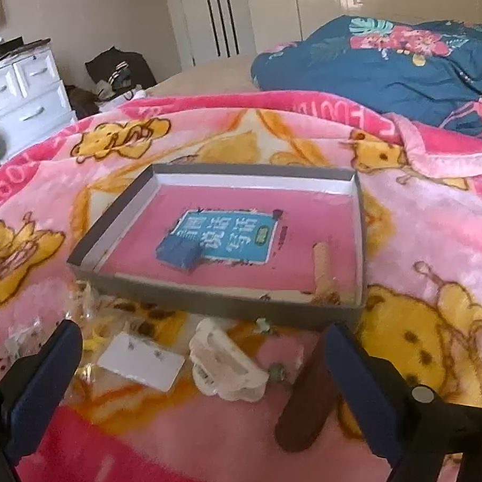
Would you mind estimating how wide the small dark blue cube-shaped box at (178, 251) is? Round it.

About 5 centimeters

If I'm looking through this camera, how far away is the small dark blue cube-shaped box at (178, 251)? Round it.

About 34 centimeters

